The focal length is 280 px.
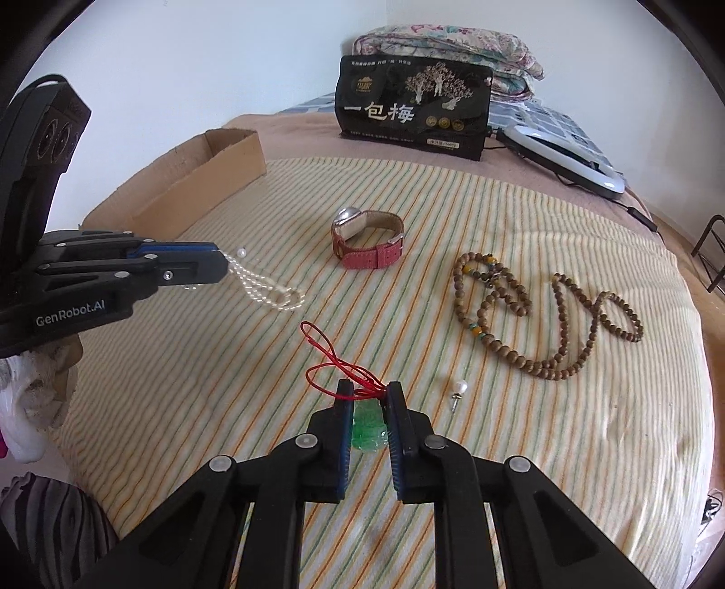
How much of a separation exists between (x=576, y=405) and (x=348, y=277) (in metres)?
0.189

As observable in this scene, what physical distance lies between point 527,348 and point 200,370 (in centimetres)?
22.6

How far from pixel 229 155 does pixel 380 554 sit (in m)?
0.388

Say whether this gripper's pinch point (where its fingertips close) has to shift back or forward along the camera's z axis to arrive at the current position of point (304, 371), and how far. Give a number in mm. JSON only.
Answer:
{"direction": "forward", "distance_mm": 37}

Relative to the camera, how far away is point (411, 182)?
287 millimetres

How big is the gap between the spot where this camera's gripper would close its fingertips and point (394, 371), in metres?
0.038

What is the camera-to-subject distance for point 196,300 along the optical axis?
20.5 cm

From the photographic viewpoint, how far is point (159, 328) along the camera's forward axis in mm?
192

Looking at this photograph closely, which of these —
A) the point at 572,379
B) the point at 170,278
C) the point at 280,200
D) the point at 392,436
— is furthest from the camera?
the point at 280,200

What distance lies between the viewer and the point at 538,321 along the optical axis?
6.88 inches

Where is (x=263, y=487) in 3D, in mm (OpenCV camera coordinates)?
(-24, 42, 55)

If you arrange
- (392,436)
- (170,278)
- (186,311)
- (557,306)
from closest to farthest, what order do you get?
1. (392,436)
2. (170,278)
3. (557,306)
4. (186,311)

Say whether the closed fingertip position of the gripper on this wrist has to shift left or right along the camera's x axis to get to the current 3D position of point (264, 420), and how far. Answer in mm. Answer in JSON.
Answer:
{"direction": "left", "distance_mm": 60}

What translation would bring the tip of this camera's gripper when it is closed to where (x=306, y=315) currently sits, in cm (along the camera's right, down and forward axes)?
(-4.1, -3.6, 6.0)

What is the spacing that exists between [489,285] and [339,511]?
18.0 cm

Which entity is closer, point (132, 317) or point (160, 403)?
point (160, 403)

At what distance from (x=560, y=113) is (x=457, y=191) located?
1.372 m

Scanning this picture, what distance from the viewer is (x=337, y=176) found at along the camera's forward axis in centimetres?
30.3

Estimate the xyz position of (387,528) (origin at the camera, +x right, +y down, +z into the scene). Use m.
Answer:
(0.012, 0.110, 0.111)

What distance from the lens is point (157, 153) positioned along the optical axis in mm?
412

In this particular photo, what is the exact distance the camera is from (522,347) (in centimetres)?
16.5

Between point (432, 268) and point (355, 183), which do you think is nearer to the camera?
point (432, 268)

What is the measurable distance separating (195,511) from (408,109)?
0.460 metres

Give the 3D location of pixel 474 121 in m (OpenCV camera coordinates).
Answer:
(0.151, -0.267, 0.294)

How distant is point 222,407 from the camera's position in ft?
0.504

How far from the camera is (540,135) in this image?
0.413 m
